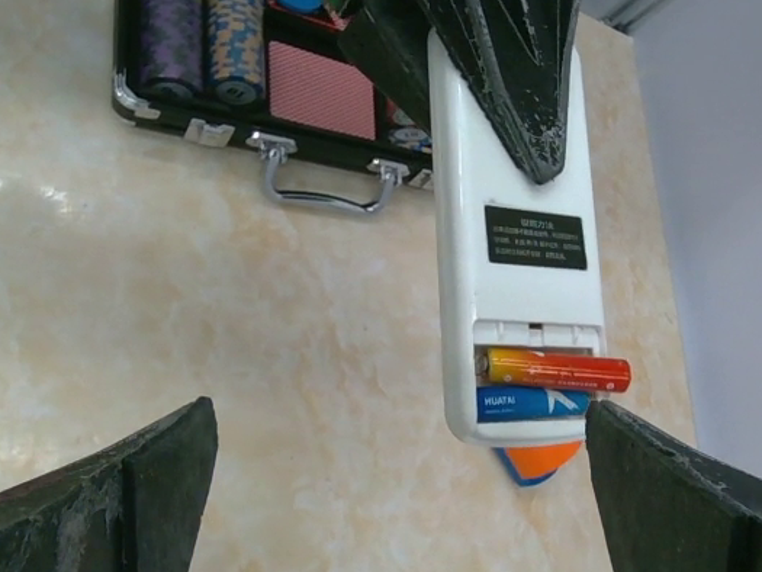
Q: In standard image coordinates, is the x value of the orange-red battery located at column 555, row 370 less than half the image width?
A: no
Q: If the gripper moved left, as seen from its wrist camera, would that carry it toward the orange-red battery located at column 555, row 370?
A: no
